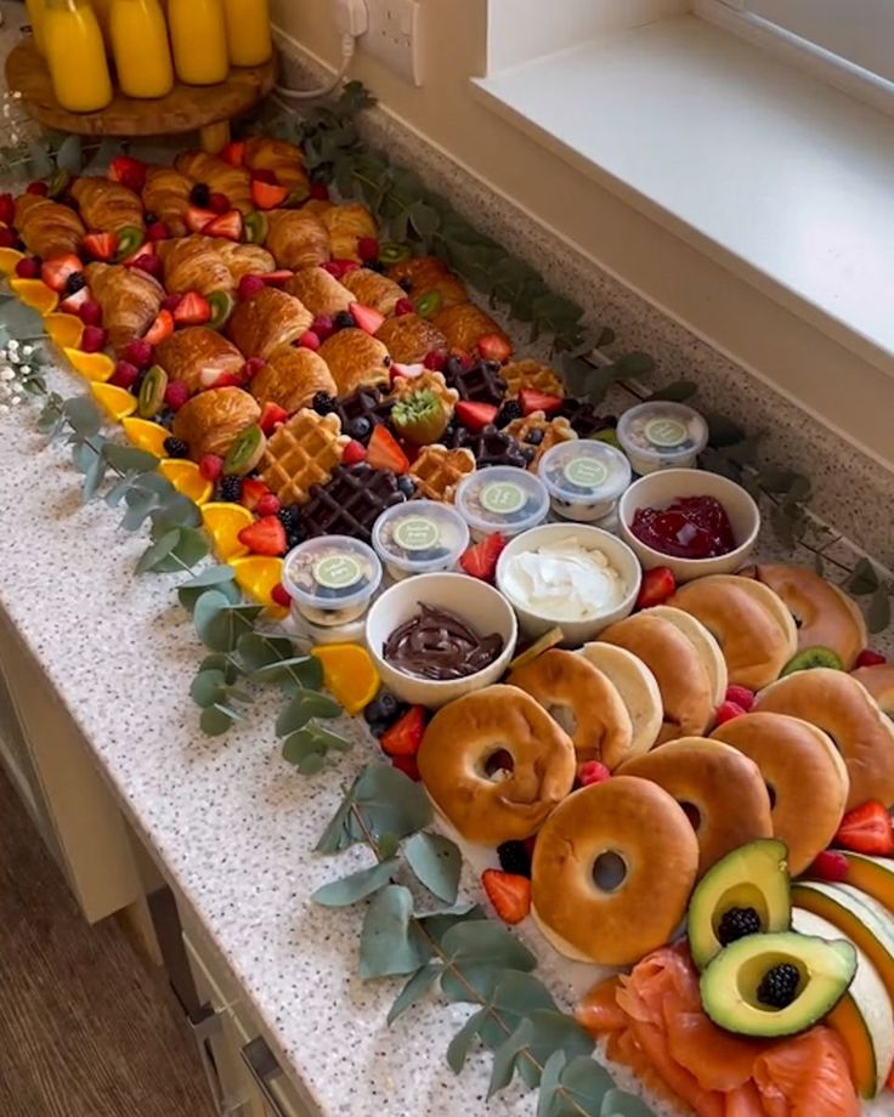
Tell me the distance from the viewpoint to the bagel at pixel (643, 880). I need it in m. Reply in plain English. The depth is 1.26 meters.
how far is the bowl of whipped cream at pixel (569, 579) from the bagel at pixel (643, 880) in real life
I need it in m. Reply in plain English. Roughly 0.26 meters in a straight line.
From this vantage point, how far off is the avocado half at pixel (754, 967)? I need it in m. Reply in plain English. 1.22 meters, roughly.
